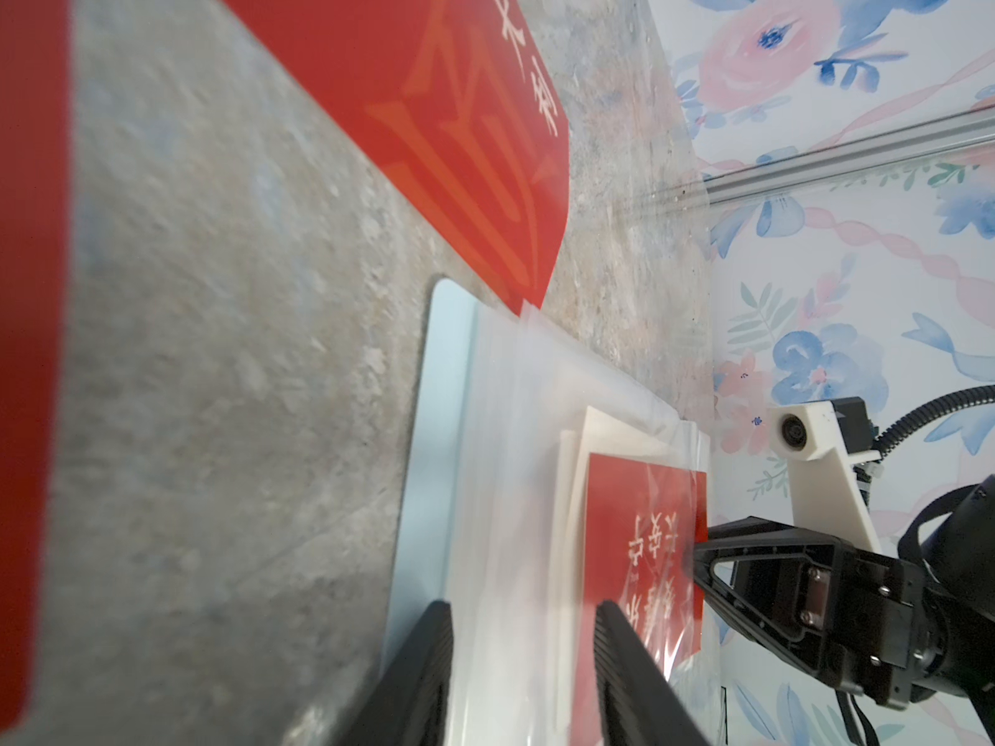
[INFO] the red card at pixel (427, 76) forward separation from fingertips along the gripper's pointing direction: 2 inches
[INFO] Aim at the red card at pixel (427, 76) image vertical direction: Up
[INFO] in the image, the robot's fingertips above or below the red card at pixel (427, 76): Below
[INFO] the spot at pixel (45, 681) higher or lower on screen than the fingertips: Lower
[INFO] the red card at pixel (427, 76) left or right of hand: Left
